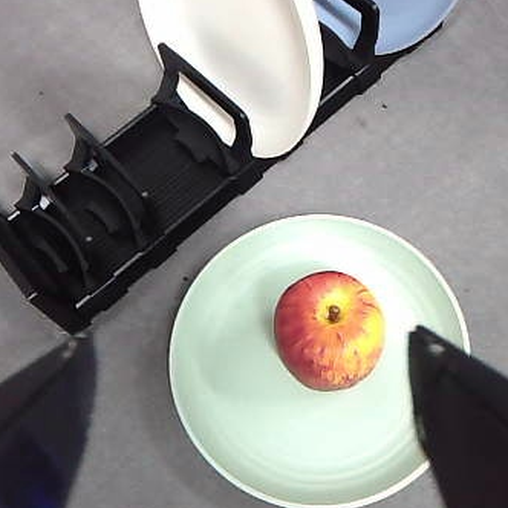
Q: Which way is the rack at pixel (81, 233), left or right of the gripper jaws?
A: Left.
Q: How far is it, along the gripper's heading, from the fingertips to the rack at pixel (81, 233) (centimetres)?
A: Around 38.6 centimetres.
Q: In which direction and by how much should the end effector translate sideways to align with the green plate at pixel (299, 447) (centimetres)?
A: 3.1 centimetres right.
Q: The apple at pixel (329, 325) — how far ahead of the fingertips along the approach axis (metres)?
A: Around 0.258 metres.
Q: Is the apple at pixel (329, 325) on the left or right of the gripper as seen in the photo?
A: Right.
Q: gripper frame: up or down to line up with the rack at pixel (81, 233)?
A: Down.
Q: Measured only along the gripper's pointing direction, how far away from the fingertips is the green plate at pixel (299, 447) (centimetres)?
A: Around 25.7 centimetres.
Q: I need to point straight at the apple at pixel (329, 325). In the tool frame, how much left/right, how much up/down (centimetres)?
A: 4.7 centimetres right / 14.1 centimetres down.
